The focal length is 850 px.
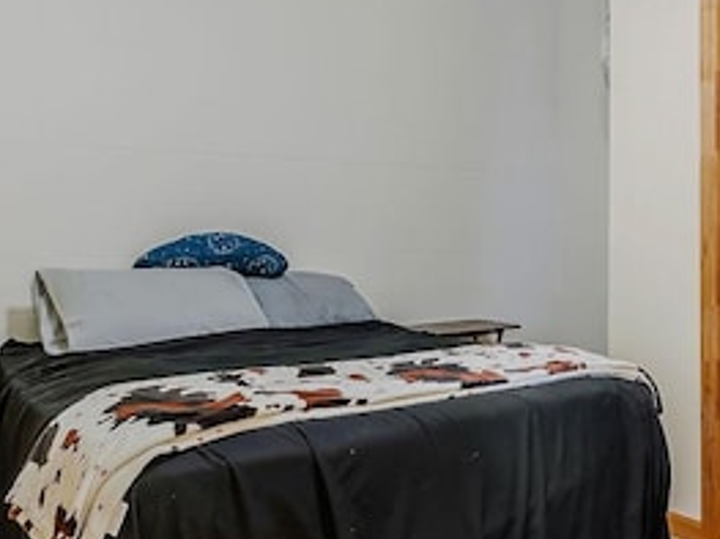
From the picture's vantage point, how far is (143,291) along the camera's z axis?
3.17m

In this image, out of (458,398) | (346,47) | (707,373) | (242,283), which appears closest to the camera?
(458,398)

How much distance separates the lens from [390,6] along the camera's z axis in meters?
4.10

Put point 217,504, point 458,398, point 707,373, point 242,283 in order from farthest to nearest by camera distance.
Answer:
point 242,283
point 707,373
point 458,398
point 217,504

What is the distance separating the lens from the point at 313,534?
5.61 feet

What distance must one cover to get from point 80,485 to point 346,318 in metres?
1.82

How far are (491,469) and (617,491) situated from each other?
1.43 ft

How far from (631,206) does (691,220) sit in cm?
30

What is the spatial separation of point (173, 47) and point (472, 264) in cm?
172

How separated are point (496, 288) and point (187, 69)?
183cm

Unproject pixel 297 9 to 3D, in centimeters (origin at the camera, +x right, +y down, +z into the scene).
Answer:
(-25, -116, 389)

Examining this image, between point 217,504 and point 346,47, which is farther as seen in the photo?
point 346,47

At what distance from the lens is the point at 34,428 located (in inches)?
91.8

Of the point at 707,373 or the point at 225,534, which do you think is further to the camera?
the point at 707,373

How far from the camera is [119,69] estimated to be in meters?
3.56

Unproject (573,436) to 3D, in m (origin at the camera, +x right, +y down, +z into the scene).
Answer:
(0.52, 0.41, 2.03)

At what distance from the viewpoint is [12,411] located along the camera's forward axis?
2726 millimetres

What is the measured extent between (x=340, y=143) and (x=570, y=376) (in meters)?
2.13

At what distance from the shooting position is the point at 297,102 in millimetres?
3906

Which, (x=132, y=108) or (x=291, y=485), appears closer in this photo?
(x=291, y=485)

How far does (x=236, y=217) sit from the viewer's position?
12.4 feet

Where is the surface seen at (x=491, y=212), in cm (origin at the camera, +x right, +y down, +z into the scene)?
(70, -30, 441)

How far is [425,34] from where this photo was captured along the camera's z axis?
4.20m
